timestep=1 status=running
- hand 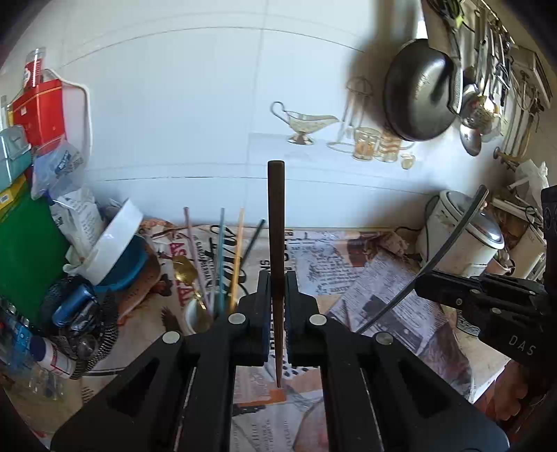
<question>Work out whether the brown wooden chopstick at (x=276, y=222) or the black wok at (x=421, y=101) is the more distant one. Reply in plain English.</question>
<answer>My answer is the black wok.</answer>
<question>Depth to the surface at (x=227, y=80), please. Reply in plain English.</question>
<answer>The depth is 296 mm.</answer>
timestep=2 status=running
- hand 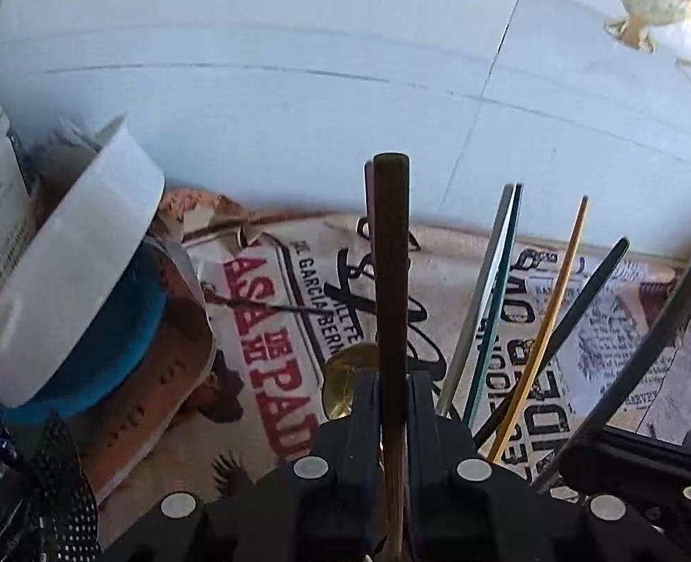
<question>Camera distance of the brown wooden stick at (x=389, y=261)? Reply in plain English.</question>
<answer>That's 93 mm.</answer>
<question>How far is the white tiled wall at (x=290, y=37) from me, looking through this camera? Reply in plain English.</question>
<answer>Roughly 245 mm from the viewpoint.</answer>
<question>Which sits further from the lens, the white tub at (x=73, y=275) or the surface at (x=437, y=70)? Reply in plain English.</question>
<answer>My answer is the surface at (x=437, y=70).</answer>
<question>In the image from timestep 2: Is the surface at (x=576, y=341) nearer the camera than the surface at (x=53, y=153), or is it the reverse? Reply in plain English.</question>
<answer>Should be the surface at (x=53, y=153).</answer>
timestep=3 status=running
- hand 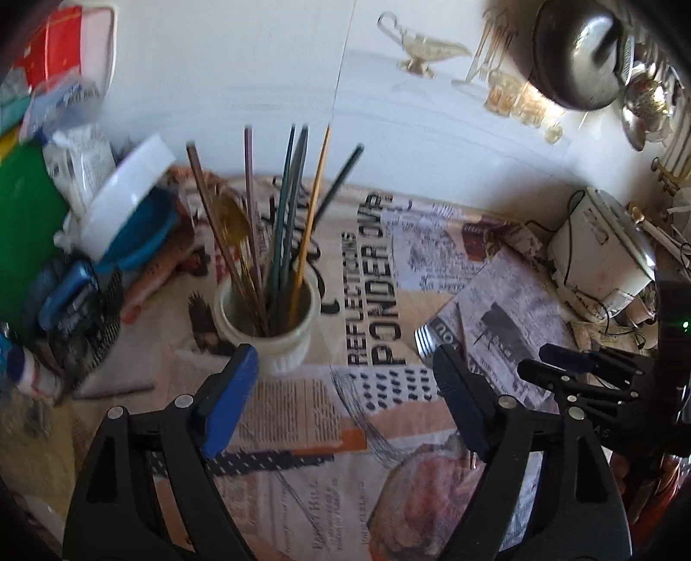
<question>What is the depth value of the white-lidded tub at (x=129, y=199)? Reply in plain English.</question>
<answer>It's about 202 mm away.</answer>
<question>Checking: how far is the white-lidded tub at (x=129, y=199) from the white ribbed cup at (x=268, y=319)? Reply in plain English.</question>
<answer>That's roughly 202 mm.</answer>
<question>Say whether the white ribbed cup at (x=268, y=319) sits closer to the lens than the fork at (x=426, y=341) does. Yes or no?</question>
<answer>Yes.</answer>
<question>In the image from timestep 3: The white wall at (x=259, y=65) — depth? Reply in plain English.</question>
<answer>Approximately 247 mm.</answer>
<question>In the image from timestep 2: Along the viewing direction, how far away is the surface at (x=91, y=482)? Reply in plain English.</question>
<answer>211 mm.</answer>
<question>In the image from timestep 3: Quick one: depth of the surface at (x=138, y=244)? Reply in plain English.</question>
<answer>267 mm, roughly.</answer>
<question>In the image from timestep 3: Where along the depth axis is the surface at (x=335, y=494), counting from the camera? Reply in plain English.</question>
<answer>About 199 mm from the camera.</answer>
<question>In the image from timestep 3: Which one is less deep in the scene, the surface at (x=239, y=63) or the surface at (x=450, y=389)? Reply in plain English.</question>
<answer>Looks like the surface at (x=450, y=389).</answer>
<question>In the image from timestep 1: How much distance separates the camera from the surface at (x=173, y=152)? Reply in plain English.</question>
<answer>359 mm or so.</answer>
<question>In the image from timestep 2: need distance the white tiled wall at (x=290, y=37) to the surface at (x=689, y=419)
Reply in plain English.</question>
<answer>The distance is about 491 mm.</answer>
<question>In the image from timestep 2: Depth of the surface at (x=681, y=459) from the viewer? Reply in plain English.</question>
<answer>It's 94 mm away.</answer>
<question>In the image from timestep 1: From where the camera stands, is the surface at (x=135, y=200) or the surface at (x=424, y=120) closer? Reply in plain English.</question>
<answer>The surface at (x=424, y=120) is closest.</answer>
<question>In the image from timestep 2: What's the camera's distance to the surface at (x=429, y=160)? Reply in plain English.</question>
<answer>I'd estimate 321 mm.</answer>
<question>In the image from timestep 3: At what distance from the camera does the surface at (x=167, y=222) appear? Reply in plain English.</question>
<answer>About 295 mm.</answer>
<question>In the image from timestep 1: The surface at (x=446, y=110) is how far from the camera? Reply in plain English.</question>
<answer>Roughly 289 mm from the viewpoint.</answer>
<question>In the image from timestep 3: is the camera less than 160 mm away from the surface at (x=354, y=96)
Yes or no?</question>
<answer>No.</answer>
